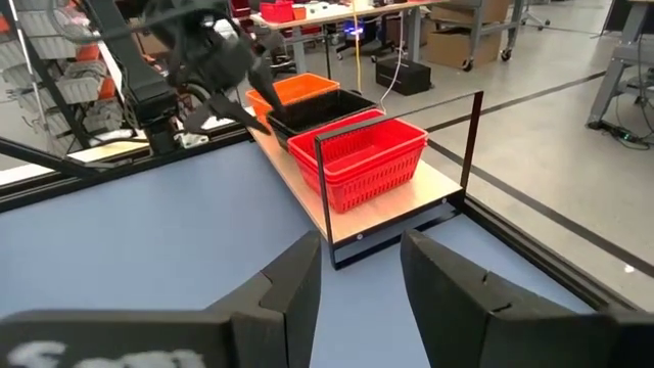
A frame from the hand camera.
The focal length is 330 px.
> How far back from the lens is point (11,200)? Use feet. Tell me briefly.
Seen from the camera, point (11,200) lies at a depth of 1.8 feet.
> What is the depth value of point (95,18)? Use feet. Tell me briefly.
In camera coordinates, point (95,18) has a depth of 1.8 feet.
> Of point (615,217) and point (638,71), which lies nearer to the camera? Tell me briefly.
Point (615,217) and point (638,71) differ in depth, and the closer of them is point (615,217).
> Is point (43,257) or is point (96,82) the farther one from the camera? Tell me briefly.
Depth comparison of point (43,257) and point (96,82): the farther is point (96,82).
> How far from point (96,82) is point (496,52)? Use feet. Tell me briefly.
The segment joining point (496,52) and point (96,82) has a length of 11.2 feet.
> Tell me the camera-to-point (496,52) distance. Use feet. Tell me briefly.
The z-distance from the camera to point (496,52) is 10.6 feet.
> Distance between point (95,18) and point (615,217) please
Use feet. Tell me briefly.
Between point (95,18) and point (615,217), the distance is 6.6 feet.
